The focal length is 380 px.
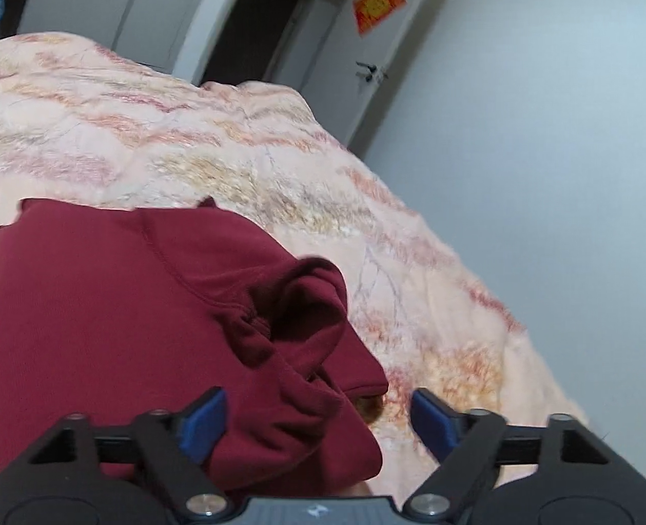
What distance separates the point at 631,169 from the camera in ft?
3.506

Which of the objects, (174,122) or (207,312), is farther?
(174,122)

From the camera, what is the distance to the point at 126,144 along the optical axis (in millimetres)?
520

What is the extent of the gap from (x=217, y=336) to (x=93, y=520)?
0.511 ft

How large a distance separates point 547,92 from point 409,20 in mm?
982

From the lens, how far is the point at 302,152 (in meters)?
0.806

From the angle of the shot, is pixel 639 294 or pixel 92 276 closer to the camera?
pixel 92 276

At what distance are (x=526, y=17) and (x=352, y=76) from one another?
1.176 meters

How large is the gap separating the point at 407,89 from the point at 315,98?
0.690 metres

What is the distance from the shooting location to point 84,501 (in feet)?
0.159

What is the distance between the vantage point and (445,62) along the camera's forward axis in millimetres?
2076

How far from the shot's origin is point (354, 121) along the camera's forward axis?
2.236 metres

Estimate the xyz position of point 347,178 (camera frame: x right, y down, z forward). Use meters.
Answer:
(0.047, -0.166, 0.747)

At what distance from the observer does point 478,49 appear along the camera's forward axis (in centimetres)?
184.7

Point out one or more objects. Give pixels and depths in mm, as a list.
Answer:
- red paper square [379,4]: 2144 mm
- dark red knit garment [120,326]: 179 mm
- pale grey wall [571,152]: 1318 mm

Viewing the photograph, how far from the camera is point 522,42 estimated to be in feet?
5.175

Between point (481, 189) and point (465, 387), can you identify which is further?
point (481, 189)

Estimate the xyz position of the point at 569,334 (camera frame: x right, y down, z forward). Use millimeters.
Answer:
(933, 249, 1209)
